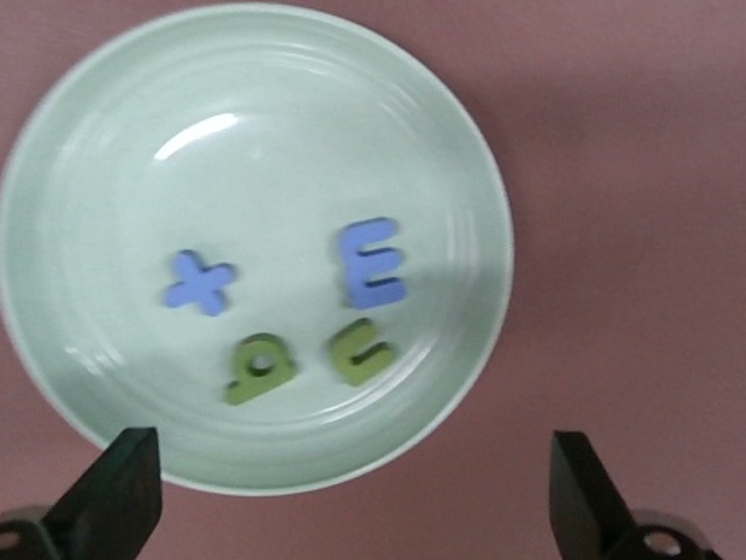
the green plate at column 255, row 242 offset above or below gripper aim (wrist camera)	Up 41 mm
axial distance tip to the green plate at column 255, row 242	122 mm
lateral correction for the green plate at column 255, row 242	Left
